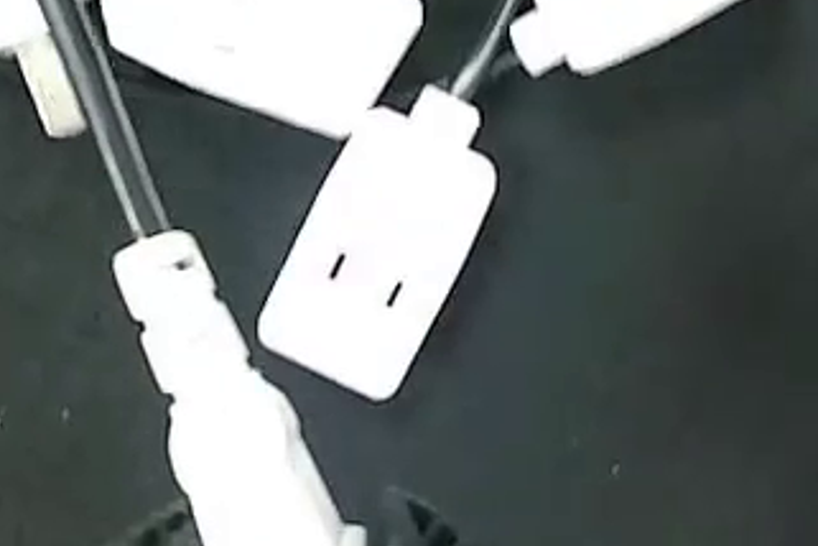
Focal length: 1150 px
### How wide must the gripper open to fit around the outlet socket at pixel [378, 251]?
30 millimeters

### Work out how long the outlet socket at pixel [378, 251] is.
57 millimeters

